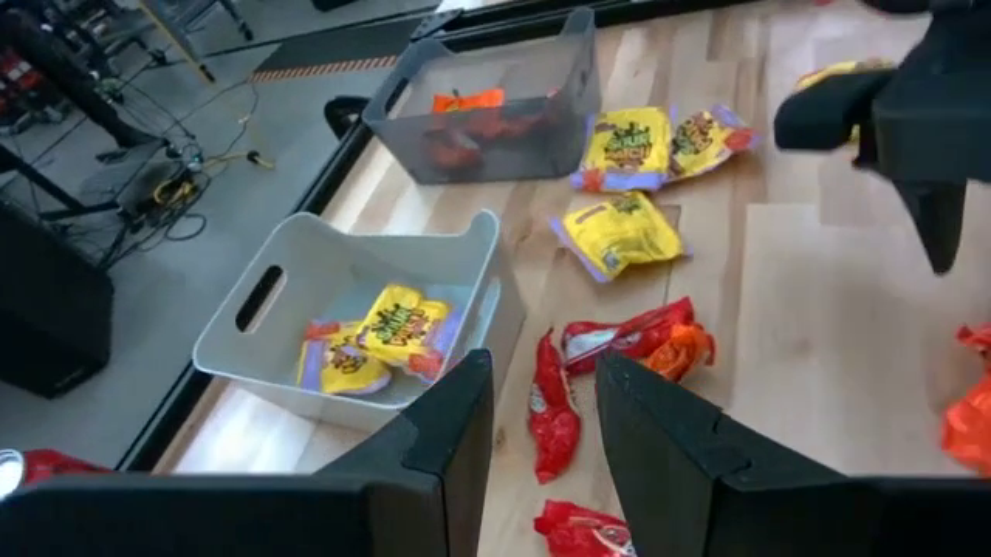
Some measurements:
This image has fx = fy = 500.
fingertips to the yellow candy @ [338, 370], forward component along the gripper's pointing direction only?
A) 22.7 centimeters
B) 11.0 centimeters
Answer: A) 22.7 centimeters
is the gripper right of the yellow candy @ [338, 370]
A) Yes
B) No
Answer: A) Yes
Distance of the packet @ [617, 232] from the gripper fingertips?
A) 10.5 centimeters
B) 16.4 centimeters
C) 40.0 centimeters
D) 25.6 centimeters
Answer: D) 25.6 centimeters
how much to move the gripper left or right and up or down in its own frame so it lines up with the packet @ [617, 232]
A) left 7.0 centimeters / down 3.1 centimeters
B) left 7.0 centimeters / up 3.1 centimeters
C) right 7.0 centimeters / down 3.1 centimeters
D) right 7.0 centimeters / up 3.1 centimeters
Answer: C) right 7.0 centimeters / down 3.1 centimeters
